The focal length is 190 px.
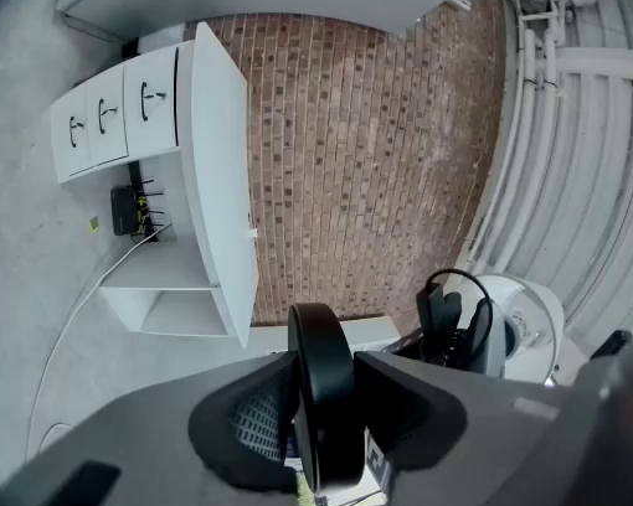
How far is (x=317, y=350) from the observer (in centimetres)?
8.5

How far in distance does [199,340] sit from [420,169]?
2.02m

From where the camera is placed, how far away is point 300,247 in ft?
4.23

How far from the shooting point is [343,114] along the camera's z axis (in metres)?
0.88

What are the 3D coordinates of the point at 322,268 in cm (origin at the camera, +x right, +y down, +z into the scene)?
(4.2, 11.7, 140.6)

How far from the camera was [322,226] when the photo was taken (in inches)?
48.13

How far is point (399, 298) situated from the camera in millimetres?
1697

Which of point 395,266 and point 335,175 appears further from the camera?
point 395,266

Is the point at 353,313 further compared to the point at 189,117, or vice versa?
the point at 353,313

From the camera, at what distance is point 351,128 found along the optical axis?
925 mm

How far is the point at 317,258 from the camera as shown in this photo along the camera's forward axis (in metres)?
1.35

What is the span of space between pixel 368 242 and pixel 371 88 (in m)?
0.98

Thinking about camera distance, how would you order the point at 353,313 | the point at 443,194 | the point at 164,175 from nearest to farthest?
the point at 164,175 → the point at 443,194 → the point at 353,313

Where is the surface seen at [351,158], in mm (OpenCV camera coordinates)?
(200, -554, 1014)

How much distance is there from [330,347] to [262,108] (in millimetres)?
1130

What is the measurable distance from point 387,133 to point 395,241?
75.3 cm

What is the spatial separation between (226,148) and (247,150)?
0.34 meters

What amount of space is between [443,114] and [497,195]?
81.9 centimetres

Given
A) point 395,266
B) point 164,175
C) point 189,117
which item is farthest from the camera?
point 395,266

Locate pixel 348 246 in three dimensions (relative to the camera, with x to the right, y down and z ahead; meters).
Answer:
(0.226, -0.050, 1.323)

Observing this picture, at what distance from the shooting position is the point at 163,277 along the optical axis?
29.12 inches

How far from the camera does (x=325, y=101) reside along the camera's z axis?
2.757 ft

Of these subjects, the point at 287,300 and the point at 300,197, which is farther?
the point at 287,300
